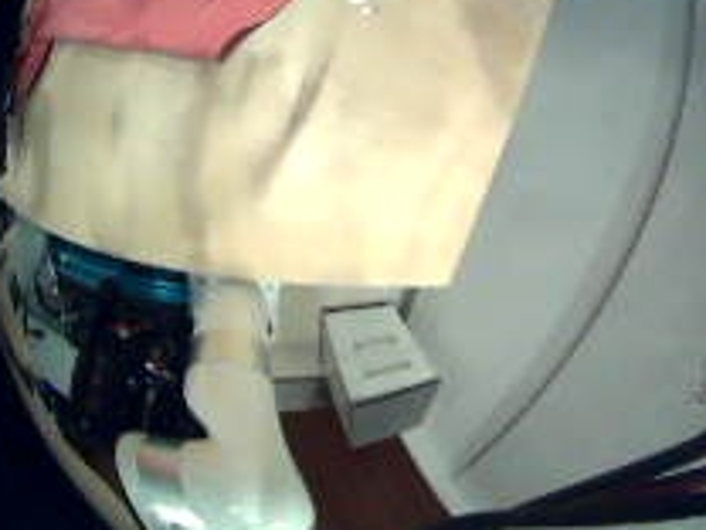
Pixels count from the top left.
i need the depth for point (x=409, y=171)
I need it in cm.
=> approximately 30.9 centimetres
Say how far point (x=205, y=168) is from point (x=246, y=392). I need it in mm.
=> approximately 221 millimetres
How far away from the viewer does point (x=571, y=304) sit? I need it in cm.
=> approximately 57.2 centimetres
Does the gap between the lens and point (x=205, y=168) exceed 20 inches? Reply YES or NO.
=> NO
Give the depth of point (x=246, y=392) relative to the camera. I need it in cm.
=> approximately 23.1 centimetres
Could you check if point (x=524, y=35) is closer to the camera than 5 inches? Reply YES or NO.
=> NO
